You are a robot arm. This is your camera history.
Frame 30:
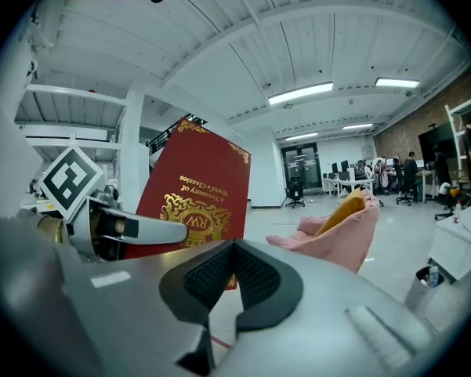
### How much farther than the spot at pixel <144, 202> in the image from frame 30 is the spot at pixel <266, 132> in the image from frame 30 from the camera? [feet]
12

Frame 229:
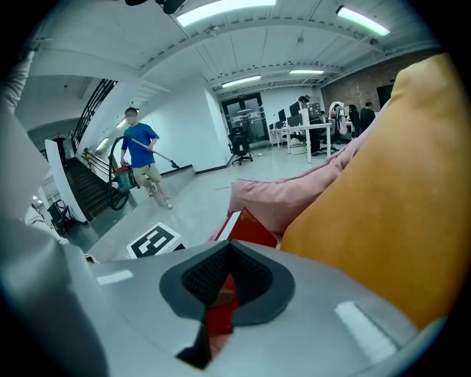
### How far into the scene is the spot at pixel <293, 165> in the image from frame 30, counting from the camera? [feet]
19

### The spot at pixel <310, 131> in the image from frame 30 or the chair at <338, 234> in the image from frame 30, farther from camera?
spot at pixel <310, 131> in the image from frame 30

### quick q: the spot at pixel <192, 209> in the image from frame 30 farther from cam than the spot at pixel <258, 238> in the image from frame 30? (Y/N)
N

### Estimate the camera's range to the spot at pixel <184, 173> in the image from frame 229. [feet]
9

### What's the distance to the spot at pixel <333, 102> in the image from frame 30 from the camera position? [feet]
7

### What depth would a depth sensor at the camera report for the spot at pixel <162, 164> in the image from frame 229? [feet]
11

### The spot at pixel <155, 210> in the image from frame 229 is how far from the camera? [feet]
6

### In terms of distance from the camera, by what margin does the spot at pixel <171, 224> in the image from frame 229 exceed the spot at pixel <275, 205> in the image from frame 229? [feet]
3

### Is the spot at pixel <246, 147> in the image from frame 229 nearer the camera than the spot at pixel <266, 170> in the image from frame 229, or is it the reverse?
spot at pixel <266, 170> in the image from frame 229

